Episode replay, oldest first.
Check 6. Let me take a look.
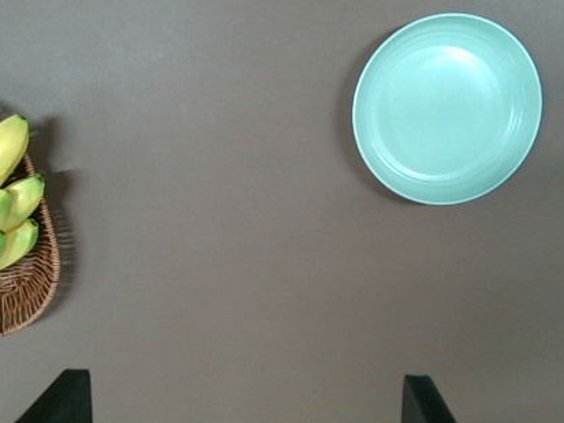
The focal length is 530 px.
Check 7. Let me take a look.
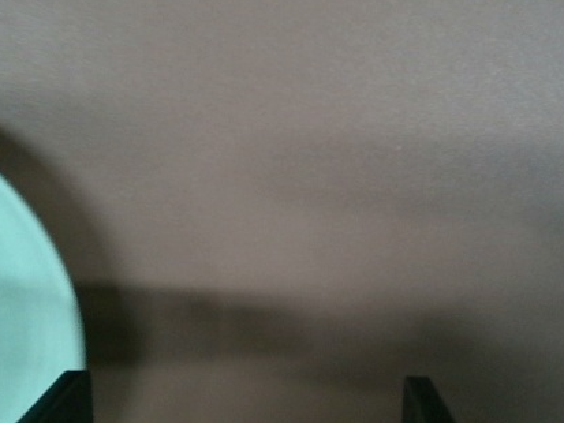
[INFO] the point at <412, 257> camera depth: 226 millimeters
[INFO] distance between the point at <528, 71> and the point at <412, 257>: 90 millimeters
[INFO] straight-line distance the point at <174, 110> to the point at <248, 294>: 82 millimeters
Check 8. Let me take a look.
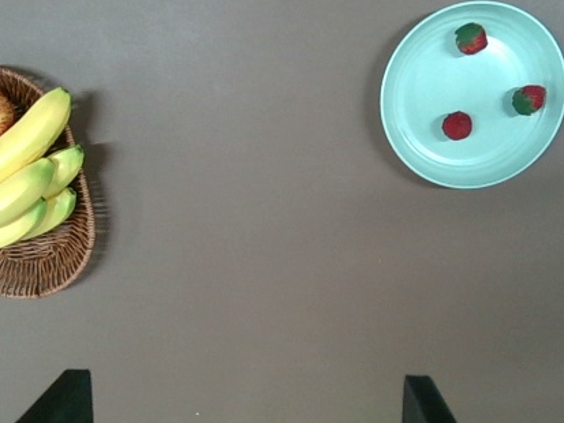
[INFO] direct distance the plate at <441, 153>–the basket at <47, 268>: 493 millimeters
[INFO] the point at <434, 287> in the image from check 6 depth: 626 millimeters
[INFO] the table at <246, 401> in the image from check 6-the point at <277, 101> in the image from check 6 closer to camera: The point at <277, 101> in the image from check 6
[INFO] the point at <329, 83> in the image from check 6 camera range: 569 millimeters
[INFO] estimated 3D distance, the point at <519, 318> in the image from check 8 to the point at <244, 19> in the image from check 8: 488 millimeters
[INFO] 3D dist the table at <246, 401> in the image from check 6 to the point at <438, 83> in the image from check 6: 443 millimeters
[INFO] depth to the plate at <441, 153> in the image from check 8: 601 millimeters
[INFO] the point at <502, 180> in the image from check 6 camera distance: 572 millimeters
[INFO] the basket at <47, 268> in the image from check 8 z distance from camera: 651 millimeters
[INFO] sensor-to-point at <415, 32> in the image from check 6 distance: 541 millimeters
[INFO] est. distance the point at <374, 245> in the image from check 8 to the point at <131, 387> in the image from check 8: 375 millimeters
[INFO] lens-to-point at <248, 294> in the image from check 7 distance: 224 millimeters
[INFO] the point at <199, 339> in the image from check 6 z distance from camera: 644 millimeters
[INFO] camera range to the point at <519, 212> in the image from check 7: 226 millimeters
